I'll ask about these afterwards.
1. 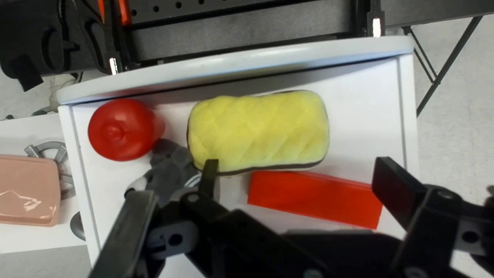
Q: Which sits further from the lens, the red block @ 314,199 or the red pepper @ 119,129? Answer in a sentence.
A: Ranking the red pepper @ 119,129 and the red block @ 314,199 by depth, the farther comes out as the red block.
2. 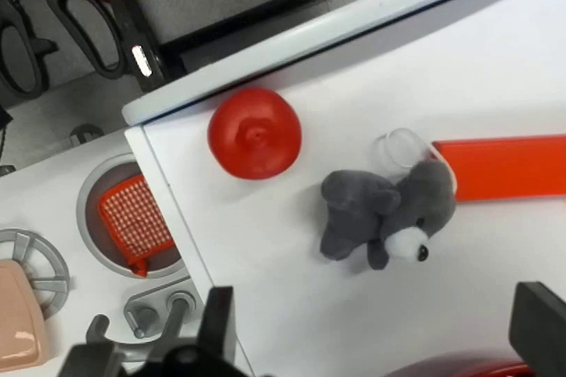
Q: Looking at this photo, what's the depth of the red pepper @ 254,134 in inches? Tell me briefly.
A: The red pepper @ 254,134 is at a depth of 8.3 inches.
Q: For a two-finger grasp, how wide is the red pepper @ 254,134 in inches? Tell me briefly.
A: The true width of the red pepper @ 254,134 is 1.5 inches.
